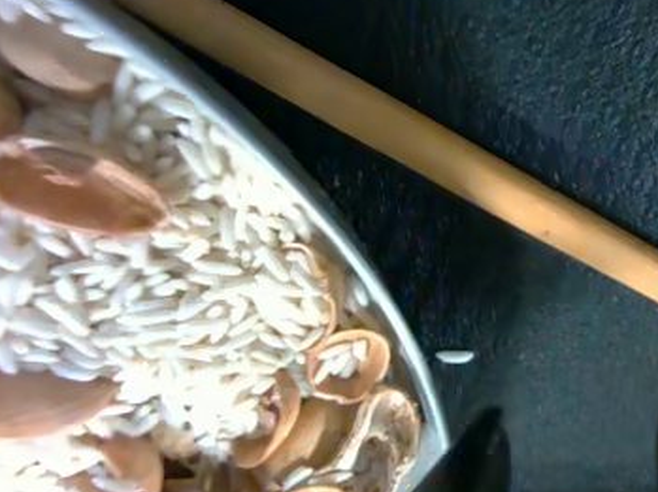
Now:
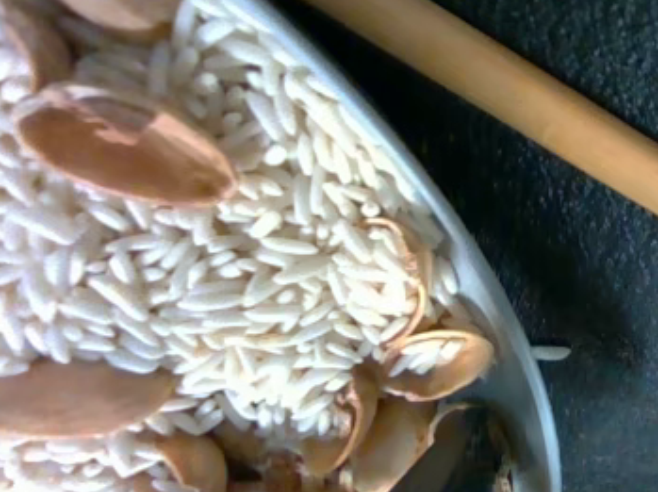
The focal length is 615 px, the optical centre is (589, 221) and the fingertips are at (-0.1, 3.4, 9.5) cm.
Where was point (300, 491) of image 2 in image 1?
[230, 484]
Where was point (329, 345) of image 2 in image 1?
[254, 353]
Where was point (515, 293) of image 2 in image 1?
[423, 304]
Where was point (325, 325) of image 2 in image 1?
[250, 335]
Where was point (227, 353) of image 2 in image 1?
[161, 362]
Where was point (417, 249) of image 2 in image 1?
[328, 269]
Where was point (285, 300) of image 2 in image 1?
[214, 315]
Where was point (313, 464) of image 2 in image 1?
[241, 460]
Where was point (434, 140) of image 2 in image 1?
[344, 176]
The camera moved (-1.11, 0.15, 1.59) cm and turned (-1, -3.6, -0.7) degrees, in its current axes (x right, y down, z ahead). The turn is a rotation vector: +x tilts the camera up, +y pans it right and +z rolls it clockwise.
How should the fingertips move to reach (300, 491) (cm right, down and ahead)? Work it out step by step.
Same point in image 1: (230, 484)
Lens distortion: small
Without the rotation = (230, 484) rotated by (1, 3.6, 0.7) degrees = (279, 459)
Shift in y = 459 - 491 = -32 px
Pixels from centre = 459 - 221 = 238 px
Depth = (focal length * move down - pixels from centre * move ahead) / shift = (615 * 0.15 - 238 * 1.59) / (-32) = (92.25 - 378.42) / (-32) = -286.17 / (-32) = 8.9 cm
Right of the camera = (x - centre x) * depth / focal length = (300 - 589) * 8.9 / 615 = -4.2 cm
Down from the camera = (y - centre y) * depth / focal length = (491 - 221) * 8.9 / 615 = 3.9 cm
Offset = (right, down, depth) - fingertips = (-4.2, 3.9, 8.9) - (-0.1, 3.4, 9.5) = (-4.1, 0.5, -0.6) cm
Between the fingers? maybe
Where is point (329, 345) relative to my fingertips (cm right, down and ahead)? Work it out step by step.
Same point in image 1: (254, 353)
Lens distortion: small
Without the rotation = (254, 353) rotated by (1, 3.6, 0.7) degrees = (302, 334)
Shift in x = 302 - 329 = -27 px
Pixels from centre = 302 - 589 = -287 px
Depth = (focal length * move right - pixels from centre * move ahead) / shift = (615 * (-1.11) - (-287) * 1.59) / (-27) = (-682.65 - (-456.33)) / (-27) = -226.32 / (-27) = 8.4 cm
Right of the camera = (x - centre x) * depth / focal length = (329 - 589) * 8.4 / 615 = -3.6 cm
Down from the camera = (y - centre y) * depth / focal length = (345 - 221) * 8.4 / 615 = 1.7 cm
Offset = (right, down, depth) - fingertips = (-3.6, 1.7, 8.4) - (-0.1, 3.4, 9.5) = (-3.5, -1.7, -1.1) cm
Between the fingers? no
